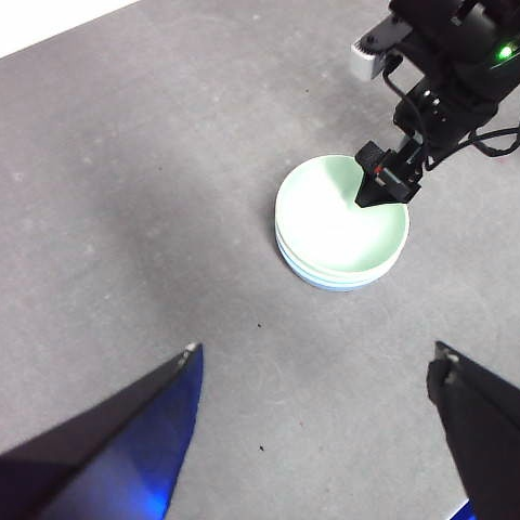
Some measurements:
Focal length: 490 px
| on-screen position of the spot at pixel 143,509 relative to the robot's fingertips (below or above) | below |
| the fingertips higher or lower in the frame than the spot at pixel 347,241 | lower |
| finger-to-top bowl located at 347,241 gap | 39.6 cm |
